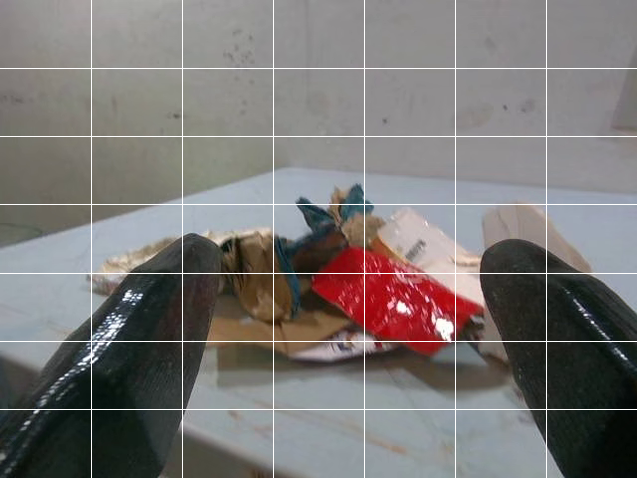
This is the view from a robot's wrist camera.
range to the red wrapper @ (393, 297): 28.1 cm
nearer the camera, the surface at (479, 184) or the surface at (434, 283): the surface at (434, 283)
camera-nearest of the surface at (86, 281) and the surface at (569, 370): the surface at (569, 370)
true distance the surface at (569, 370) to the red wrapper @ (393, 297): 21.3 cm
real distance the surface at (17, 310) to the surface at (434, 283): 31.8 cm
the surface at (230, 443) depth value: 20.2 cm
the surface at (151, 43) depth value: 101.7 cm
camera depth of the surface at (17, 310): 31.3 cm
